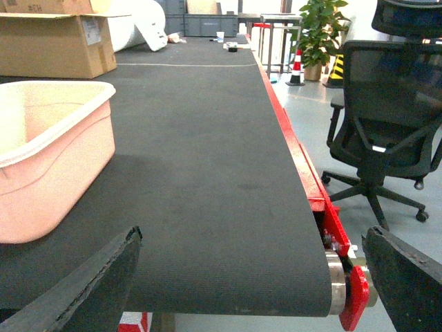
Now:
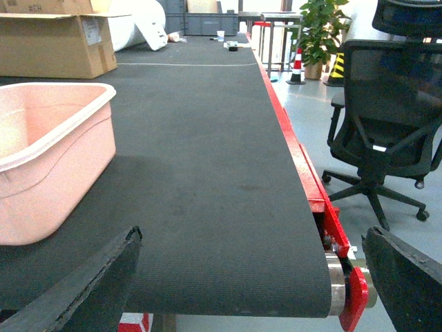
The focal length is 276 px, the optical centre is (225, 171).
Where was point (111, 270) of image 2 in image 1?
on the gripper
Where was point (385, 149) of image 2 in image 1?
[385, 149]
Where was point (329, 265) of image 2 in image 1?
[330, 263]
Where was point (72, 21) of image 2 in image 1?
[72, 21]
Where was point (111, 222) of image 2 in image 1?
[110, 220]
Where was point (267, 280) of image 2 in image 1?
[267, 279]
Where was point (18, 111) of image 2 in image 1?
[17, 109]
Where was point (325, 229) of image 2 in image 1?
[325, 228]
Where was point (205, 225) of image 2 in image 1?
[204, 223]
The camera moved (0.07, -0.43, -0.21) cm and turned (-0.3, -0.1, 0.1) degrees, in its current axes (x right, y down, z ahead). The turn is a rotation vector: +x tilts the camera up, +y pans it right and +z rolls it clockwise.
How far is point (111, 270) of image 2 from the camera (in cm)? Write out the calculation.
Same point in image 1: it moves with the camera, so can't triangulate
Depth by eye ≈ 8.2 cm
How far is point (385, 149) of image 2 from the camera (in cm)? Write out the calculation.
Same point in image 1: (385, 149)
Lens distortion: small
With the camera's turn undone = (385, 149) rotated by (0.3, 0.1, -0.1) degrees = (386, 147)
Shift in y = 147 - 149 = -2 px, too small to triangulate
Depth by eye ≈ 129.6 cm
